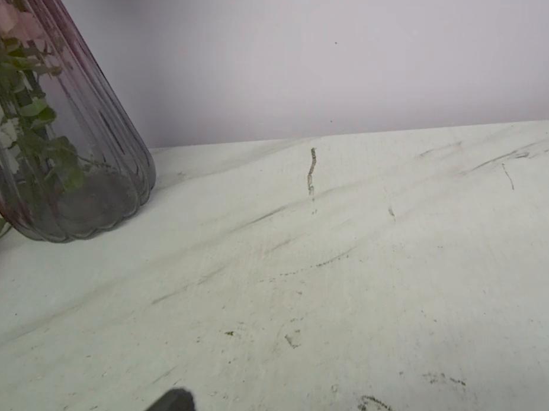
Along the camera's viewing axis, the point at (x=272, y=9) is 369 mm out.
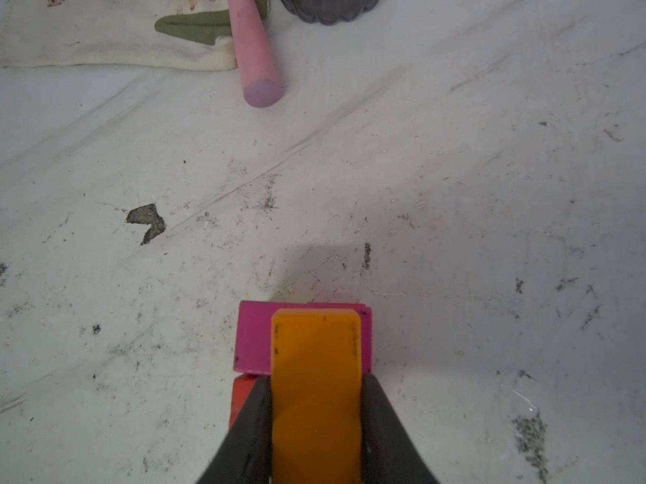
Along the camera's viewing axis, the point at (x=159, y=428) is 160 mm out.
